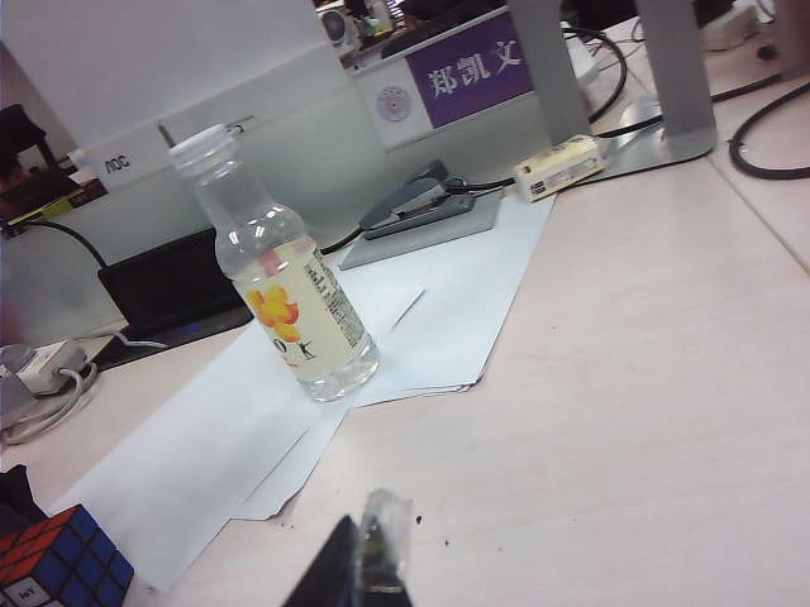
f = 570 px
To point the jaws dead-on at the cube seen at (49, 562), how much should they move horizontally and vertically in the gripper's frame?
left: 19cm, down: 19cm

